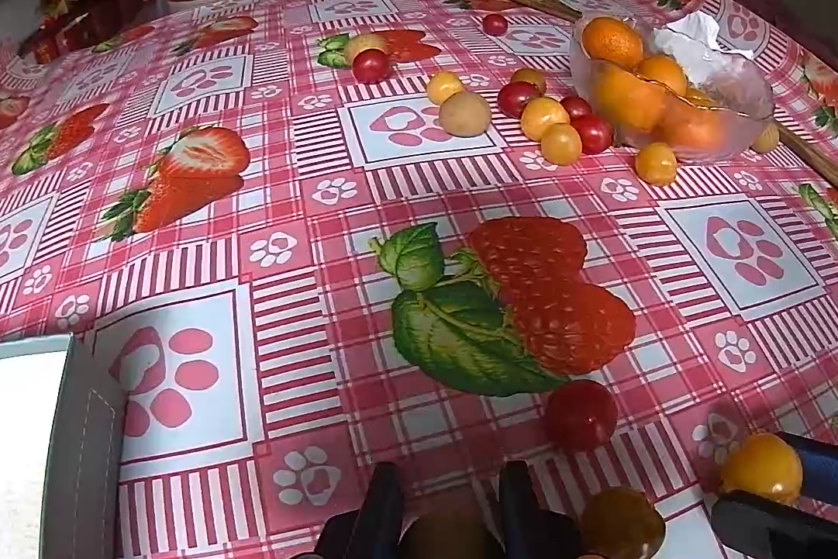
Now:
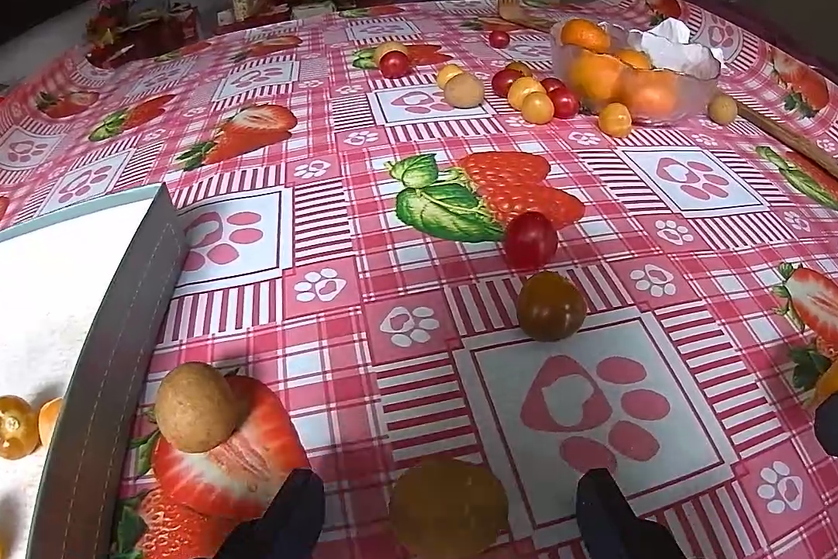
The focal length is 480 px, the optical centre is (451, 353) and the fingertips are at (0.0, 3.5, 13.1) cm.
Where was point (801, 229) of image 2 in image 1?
out of view
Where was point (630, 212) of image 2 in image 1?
[687, 323]
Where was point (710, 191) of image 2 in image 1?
[765, 269]
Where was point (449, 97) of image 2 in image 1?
[446, 121]
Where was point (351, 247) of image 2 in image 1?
[340, 406]
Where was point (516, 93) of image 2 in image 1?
[533, 119]
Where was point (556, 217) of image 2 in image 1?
[604, 341]
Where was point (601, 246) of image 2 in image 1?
[658, 390]
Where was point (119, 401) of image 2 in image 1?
out of view
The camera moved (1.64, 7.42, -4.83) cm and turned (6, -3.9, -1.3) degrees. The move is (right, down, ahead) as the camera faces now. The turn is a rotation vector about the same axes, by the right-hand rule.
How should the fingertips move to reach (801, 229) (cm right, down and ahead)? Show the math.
In image 1: out of view, so can't triangulate
Estimated depth ≈ 21.1 cm
Right of the camera ≈ 19.8 cm
Down from the camera ≈ -7.0 cm
Offset = (right, down, depth) − fingertips = (19.8, -7.0, 21.1) − (0.0, 3.5, 13.1) = (19.8, -10.5, 8.0) cm
Would the fingertips close on that exact spot? no
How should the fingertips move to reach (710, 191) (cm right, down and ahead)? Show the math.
In image 1: (765, 269)
Lens distortion: too large to triangulate
Estimated depth ≈ 22.9 cm
Right of the camera ≈ 14.5 cm
Down from the camera ≈ -9.1 cm
Offset = (right, down, depth) − fingertips = (14.5, -9.1, 22.9) − (0.0, 3.5, 13.1) = (14.5, -12.6, 9.8) cm
Would the fingertips close on that exact spot? no
